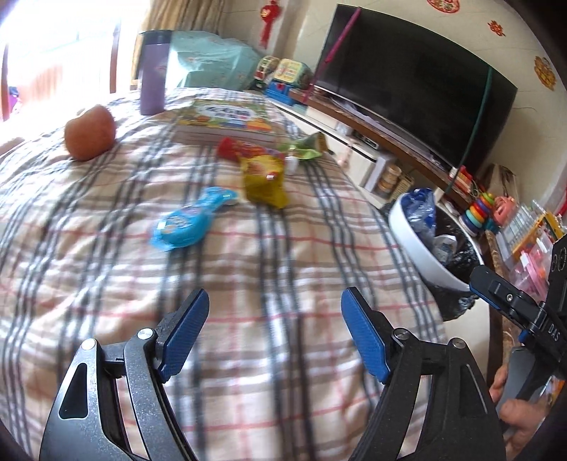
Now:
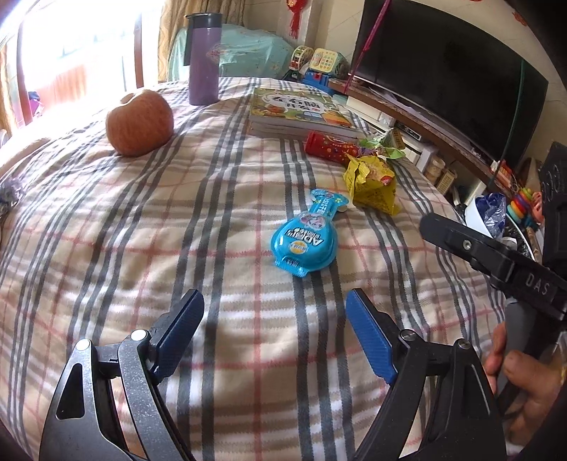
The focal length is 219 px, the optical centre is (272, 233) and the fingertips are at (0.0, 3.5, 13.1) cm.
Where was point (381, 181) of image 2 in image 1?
[266, 177]
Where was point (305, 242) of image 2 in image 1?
[175, 225]
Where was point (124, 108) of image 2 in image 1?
[76, 120]
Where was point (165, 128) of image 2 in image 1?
[107, 138]
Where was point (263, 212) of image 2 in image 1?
[162, 205]
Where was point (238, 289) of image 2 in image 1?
[127, 261]
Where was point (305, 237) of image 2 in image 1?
[177, 222]
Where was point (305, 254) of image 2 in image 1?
[170, 234]
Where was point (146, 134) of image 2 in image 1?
[92, 143]
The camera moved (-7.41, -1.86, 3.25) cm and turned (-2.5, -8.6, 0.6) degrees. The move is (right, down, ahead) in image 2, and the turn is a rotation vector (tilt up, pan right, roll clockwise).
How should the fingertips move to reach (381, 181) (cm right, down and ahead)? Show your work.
Same point in image 1: (266, 177)
Lens distortion: too large to triangulate
Estimated depth ~ 17.4 cm
Right of the camera ~ 9.7 cm
Down from the camera ~ -4.6 cm
Offset = (right, down, depth) - fingertips = (9.7, -4.6, 17.4) - (0.0, 3.5, 13.1) = (9.7, -8.1, 4.3) cm
Between the fingers? no
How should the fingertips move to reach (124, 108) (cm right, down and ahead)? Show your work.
Same point in image 1: (76, 120)
Lens distortion: too large to triangulate
Estimated depth ~ 18.1 cm
Right of the camera ~ -17.4 cm
Down from the camera ~ -14.6 cm
Offset = (right, down, depth) - fingertips = (-17.4, -14.6, 18.1) - (0.0, 3.5, 13.1) = (-17.4, -18.1, 5.0) cm
Between the fingers? no
